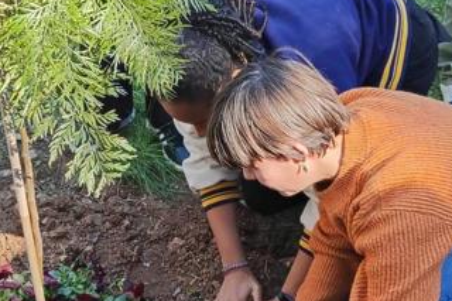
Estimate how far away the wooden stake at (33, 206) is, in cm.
193.8
